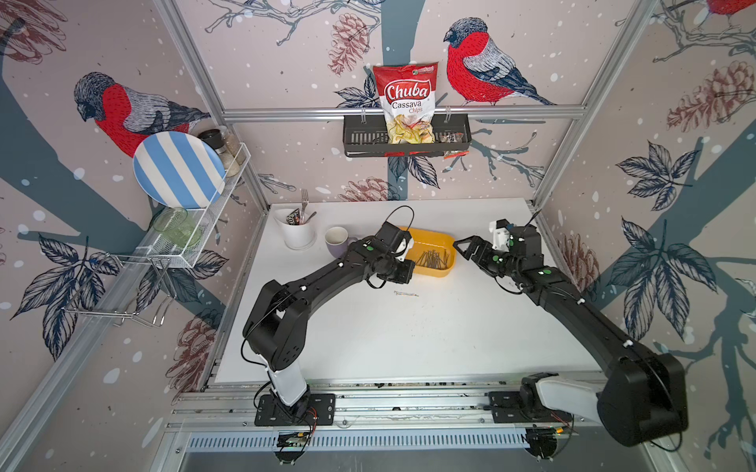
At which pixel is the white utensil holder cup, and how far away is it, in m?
(297, 235), 1.019 m
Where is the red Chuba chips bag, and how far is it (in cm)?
(410, 119), 86.9 cm
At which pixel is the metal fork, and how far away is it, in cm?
(303, 193), 107.3 cm
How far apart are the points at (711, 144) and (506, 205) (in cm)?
65.7
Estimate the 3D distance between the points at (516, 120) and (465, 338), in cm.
76.8
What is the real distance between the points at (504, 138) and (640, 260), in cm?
57.5
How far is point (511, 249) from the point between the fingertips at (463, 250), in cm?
18.4
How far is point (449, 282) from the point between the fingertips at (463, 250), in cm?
20.5
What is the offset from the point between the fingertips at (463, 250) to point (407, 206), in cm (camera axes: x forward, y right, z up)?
-9.4, -17.1, 12.1
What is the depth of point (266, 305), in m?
0.48
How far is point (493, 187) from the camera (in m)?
1.25
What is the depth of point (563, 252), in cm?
111.6
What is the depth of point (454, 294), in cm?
97.1
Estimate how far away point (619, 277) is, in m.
0.85
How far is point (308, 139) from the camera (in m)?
1.06
